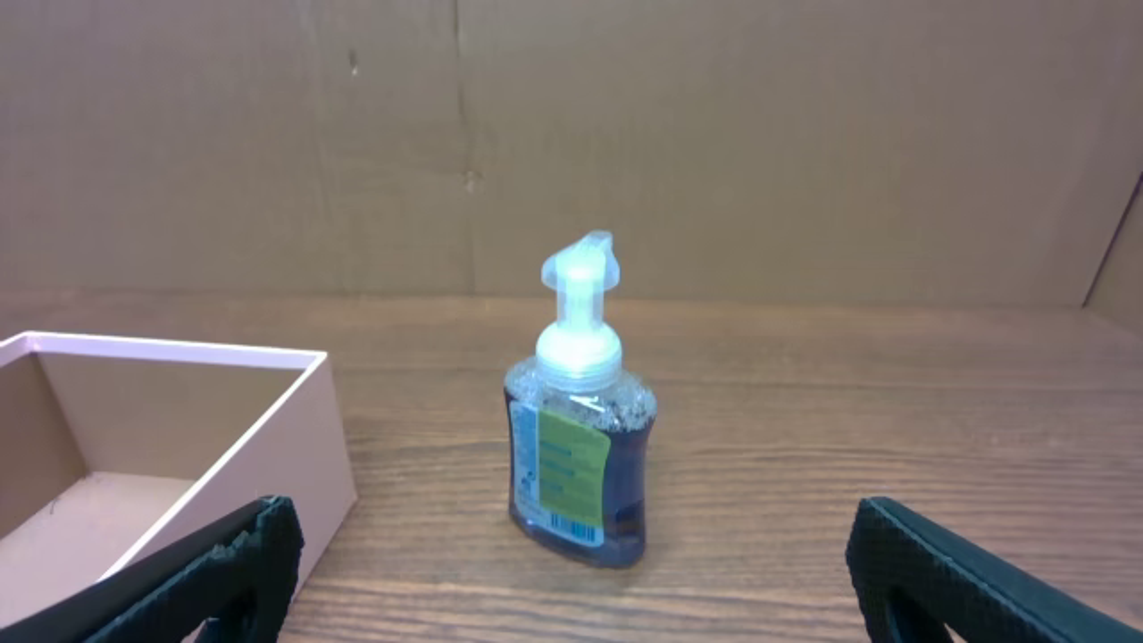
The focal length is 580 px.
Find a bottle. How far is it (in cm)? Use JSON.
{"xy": [581, 404], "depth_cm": 27.6}
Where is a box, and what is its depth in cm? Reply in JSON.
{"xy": [161, 429], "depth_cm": 34.8}
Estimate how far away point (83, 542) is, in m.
0.323
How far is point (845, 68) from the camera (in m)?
0.528
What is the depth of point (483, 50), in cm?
53.1
